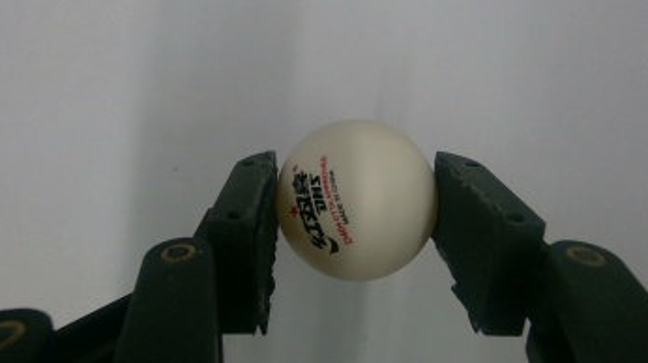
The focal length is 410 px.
What depth does the camera see the white ball at?
1) 27 cm 2) 15 cm 3) 49 cm 4) 8 cm
4)
What would you say the width of the white ball is?
1) 6 cm 2) 3 cm
2)
